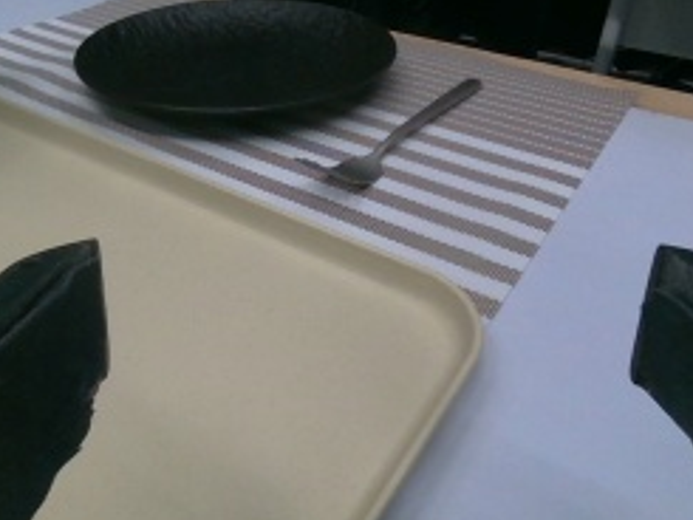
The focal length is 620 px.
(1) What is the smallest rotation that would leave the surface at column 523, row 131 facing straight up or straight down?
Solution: approx. 1 deg
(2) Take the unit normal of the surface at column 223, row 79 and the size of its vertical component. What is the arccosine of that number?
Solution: approx. 1 deg
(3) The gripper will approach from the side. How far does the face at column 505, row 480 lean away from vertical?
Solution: approx. 90 deg
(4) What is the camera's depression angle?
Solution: approx. 39 deg
